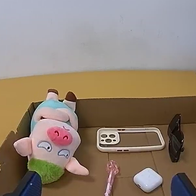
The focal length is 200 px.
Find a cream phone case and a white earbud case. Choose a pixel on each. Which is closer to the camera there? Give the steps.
Cream phone case: pixel (130, 140), depth: about 46.1 cm
White earbud case: pixel (147, 179), depth: about 33.9 cm
Depths: 33.9 < 46.1
Answer: white earbud case
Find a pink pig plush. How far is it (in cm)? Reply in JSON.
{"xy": [52, 145], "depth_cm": 32.8}
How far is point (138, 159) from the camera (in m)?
0.41
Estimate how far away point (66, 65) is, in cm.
90.7
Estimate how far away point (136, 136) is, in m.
0.47
